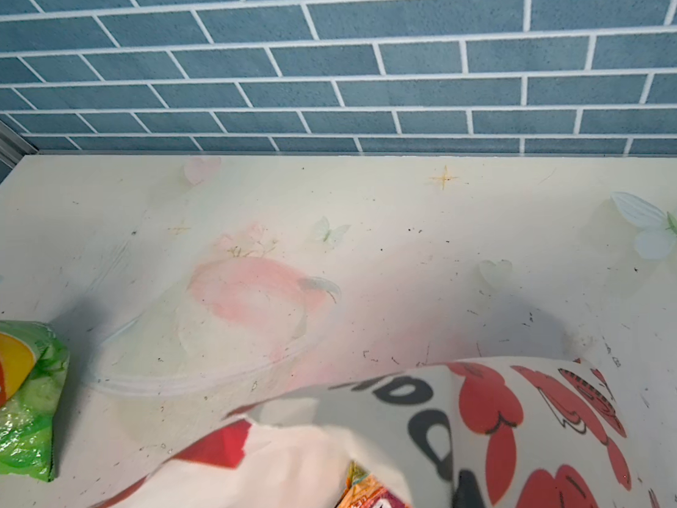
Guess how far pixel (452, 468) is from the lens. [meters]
0.084 m.
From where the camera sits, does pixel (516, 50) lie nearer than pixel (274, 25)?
Yep.
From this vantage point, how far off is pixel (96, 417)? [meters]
0.453 m.
